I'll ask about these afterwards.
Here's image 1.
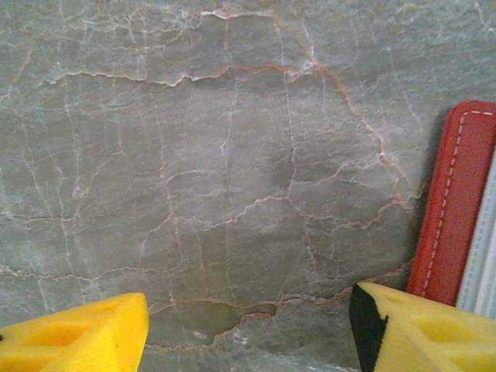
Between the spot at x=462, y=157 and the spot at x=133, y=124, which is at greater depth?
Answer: The spot at x=133, y=124.
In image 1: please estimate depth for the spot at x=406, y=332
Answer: About 6.2 centimeters.
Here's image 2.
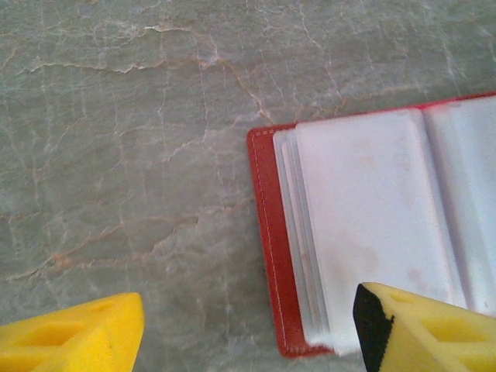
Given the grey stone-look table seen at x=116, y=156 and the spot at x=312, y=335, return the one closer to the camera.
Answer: The spot at x=312, y=335.
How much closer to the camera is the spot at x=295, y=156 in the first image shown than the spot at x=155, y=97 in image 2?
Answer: 5.5 centimeters.
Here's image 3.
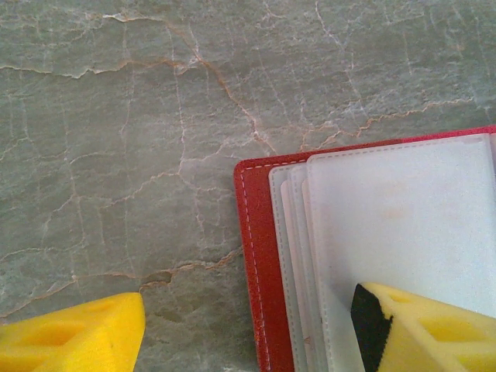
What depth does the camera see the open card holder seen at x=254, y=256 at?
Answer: About 10.4 centimeters.
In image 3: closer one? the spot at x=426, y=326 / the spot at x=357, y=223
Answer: The spot at x=426, y=326.
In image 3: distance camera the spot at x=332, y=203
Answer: About 9.6 centimeters.
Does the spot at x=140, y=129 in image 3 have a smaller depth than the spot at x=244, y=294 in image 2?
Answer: Yep.
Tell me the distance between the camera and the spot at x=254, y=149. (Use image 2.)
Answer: About 14.3 centimeters.
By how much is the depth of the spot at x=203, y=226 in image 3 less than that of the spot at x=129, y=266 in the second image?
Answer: 3.4 centimeters.
